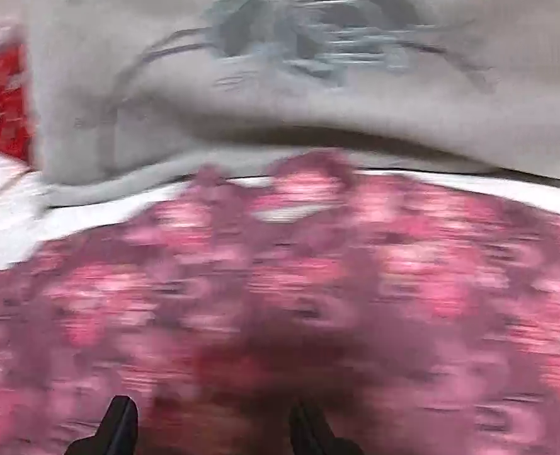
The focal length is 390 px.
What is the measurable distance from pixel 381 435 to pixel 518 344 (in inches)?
2.87

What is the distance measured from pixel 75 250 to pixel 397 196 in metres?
0.192

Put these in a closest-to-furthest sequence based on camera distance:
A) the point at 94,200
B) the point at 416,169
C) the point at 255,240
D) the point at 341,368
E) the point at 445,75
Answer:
the point at 341,368, the point at 255,240, the point at 445,75, the point at 416,169, the point at 94,200

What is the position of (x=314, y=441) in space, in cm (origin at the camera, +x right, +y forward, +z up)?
(1.0, 8.4, -5.1)

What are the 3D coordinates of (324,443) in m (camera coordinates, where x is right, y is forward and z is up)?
(0.012, 0.082, -0.051)

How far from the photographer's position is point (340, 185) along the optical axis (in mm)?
219

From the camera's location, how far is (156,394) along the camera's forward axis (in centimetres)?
13.3

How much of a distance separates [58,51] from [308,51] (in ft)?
0.661

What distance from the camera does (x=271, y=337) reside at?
151 millimetres

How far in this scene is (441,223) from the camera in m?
0.196

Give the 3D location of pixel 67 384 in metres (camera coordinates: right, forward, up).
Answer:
(-0.088, 0.133, -0.064)

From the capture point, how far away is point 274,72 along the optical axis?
0.809 feet

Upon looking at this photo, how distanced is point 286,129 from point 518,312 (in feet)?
0.596

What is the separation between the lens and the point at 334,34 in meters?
0.234

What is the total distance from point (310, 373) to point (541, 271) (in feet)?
0.416

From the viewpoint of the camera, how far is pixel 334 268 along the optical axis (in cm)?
17.5

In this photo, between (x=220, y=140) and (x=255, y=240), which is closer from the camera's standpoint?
(x=255, y=240)

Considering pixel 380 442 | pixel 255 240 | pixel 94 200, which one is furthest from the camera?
pixel 94 200

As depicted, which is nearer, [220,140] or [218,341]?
[218,341]

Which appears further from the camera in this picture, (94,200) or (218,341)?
(94,200)

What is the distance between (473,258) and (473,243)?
0.46 inches

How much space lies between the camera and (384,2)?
21.9cm

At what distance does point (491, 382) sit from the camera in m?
0.126
